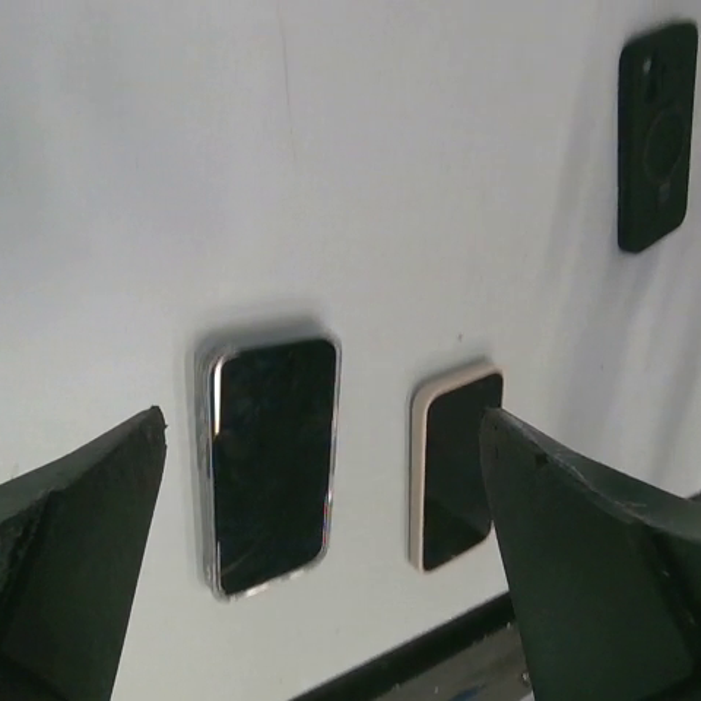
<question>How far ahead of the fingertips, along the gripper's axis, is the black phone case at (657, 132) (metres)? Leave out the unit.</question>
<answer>0.296</answer>
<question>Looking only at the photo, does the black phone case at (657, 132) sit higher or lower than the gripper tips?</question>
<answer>higher</answer>
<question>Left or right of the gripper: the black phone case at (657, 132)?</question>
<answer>right</answer>
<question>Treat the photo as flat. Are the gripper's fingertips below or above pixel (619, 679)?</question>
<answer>above</answer>
